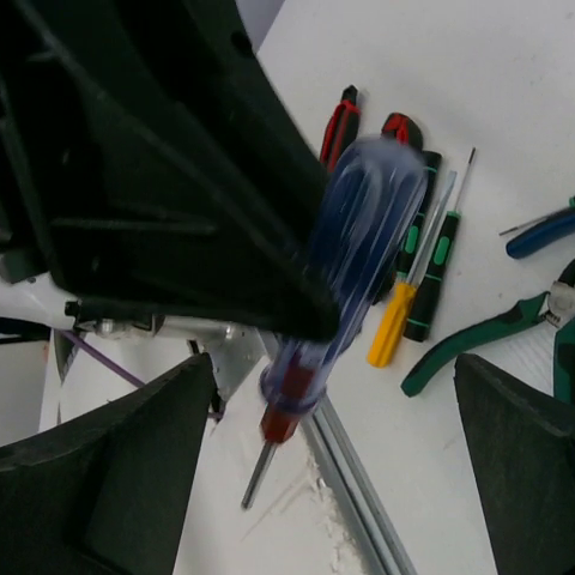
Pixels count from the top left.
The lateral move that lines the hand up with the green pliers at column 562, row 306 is 13.1 cm to the right.
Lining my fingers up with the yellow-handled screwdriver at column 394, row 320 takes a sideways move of 4.6 cm to the right.
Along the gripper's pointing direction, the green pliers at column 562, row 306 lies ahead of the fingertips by 8.9 cm.
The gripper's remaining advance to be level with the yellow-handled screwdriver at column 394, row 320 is 13.9 cm.
